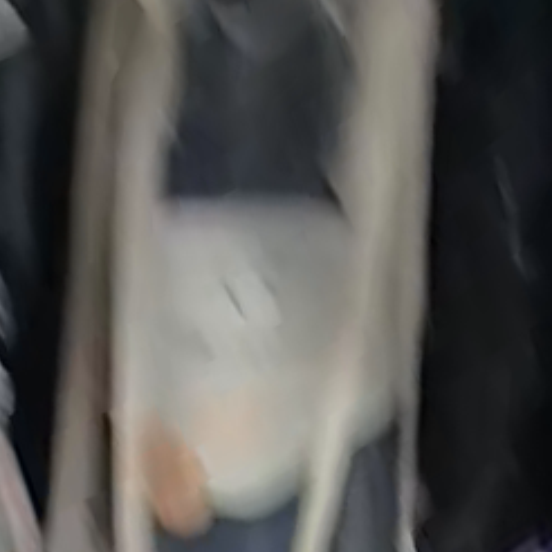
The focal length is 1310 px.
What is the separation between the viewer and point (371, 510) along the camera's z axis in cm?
50.7

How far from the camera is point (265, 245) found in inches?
16.19

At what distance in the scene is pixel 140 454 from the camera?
1.431 ft

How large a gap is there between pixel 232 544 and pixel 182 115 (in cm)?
15.5

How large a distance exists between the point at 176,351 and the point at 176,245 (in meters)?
0.04

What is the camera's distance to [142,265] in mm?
415

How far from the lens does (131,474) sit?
44.2 centimetres

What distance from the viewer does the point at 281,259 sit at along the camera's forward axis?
41.4 cm

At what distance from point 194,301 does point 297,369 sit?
0.142 feet

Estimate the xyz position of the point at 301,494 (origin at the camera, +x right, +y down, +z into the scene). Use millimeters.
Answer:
(9, 75, 453)

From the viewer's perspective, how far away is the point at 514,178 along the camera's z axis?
489mm

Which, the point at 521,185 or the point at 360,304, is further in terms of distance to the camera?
the point at 521,185

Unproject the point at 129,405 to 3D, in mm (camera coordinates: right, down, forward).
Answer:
(-49, 43, 436)

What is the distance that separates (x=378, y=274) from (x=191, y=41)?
10.5 centimetres

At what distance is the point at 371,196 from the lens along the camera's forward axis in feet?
1.38

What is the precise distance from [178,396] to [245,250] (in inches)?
2.15

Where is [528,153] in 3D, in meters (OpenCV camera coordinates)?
(0.093, -0.045, 0.497)

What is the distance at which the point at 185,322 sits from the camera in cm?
41.5

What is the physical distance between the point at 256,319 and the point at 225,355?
0.02 metres
